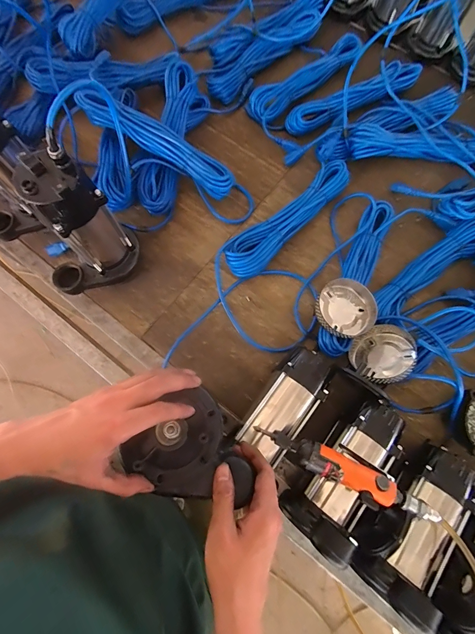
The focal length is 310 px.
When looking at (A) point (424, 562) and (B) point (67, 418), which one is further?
(A) point (424, 562)

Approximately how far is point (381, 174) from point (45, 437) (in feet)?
2.645

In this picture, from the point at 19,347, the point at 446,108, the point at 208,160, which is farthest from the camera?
the point at 19,347

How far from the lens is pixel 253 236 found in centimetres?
64.4

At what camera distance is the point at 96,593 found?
0.880 feet

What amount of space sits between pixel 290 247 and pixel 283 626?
4.588 ft

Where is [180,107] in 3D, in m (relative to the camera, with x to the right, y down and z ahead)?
(-0.130, -0.481, 0.713)

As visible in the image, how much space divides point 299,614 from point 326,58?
1.829m

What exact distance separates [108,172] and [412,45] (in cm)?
87.2

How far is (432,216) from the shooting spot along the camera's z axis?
66.9 centimetres

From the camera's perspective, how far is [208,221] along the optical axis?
2.310 ft

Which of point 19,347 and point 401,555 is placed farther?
point 19,347

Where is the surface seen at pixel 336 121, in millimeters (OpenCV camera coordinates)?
(239, -468, 745)

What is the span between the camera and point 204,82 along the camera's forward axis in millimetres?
797

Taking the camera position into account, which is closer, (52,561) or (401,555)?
(52,561)

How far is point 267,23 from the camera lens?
0.810 metres

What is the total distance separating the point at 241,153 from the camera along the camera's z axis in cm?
75.0

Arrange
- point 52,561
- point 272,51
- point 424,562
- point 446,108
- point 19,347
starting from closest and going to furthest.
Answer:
point 52,561 → point 424,562 → point 446,108 → point 272,51 → point 19,347

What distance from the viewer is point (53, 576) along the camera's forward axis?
0.259 m

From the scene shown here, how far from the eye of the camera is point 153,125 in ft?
2.132

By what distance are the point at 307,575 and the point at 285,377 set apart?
1.197 m

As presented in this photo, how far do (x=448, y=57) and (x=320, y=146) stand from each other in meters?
0.495

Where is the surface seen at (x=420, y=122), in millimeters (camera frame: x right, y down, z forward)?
(425, -451, 721)
